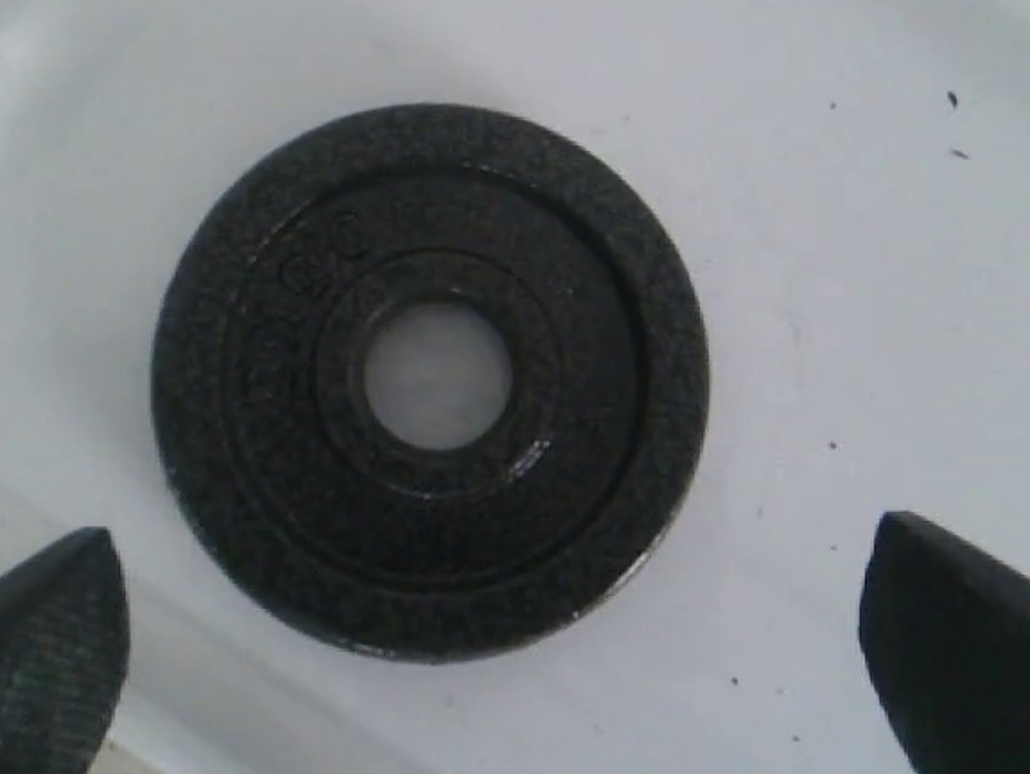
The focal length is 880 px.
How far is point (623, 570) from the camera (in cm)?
14.3
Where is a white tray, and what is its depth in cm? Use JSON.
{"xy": [860, 221], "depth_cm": 16.8}
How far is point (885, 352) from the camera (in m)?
0.17
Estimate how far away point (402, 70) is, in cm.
16.4
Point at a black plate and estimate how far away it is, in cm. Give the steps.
Pixel: (433, 378)
Opposite edges: (233, 578), (625, 185)
Apparent size = sqrt((625 - 233)**2 + (578 - 185)**2) = 555 px
True size ~ 9.0 cm
Distance from the camera = focal length * true size / apparent size = 880 * 9.0 / 555 = 14.3 cm
